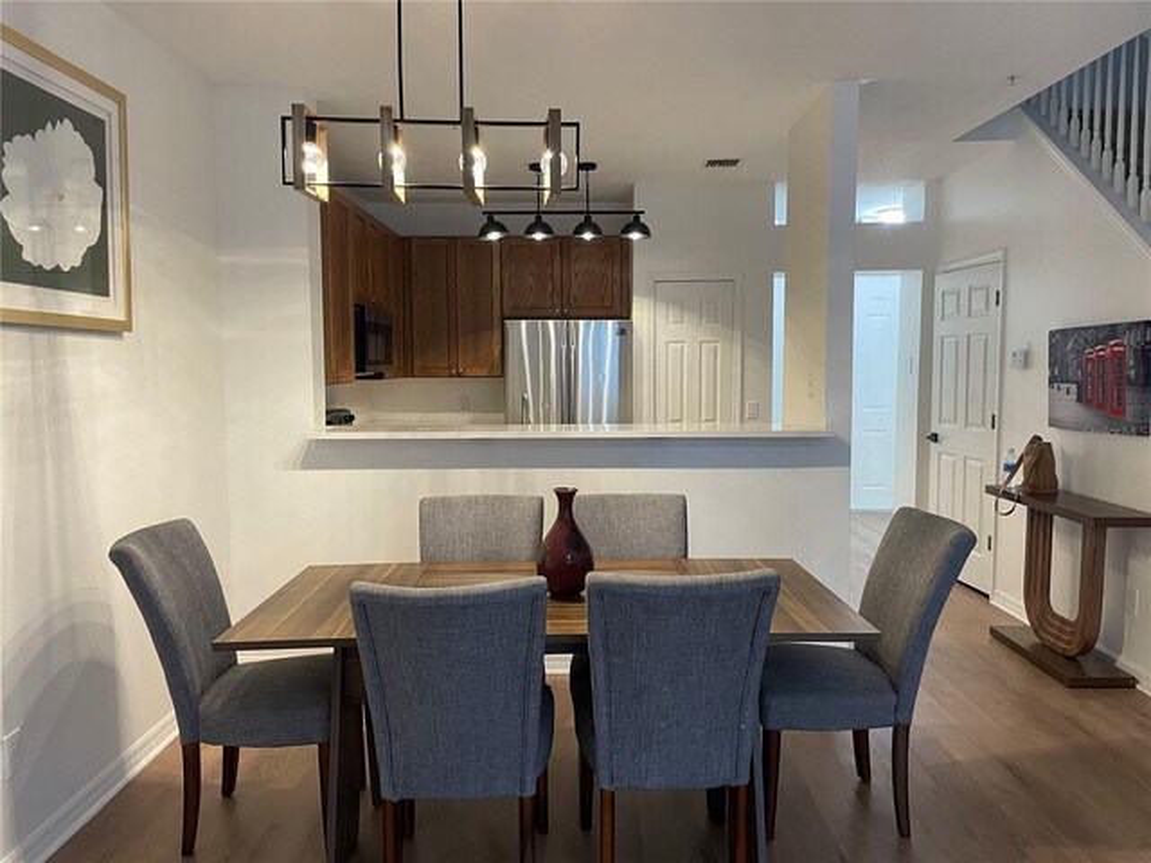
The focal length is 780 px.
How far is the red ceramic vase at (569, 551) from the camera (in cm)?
222.3
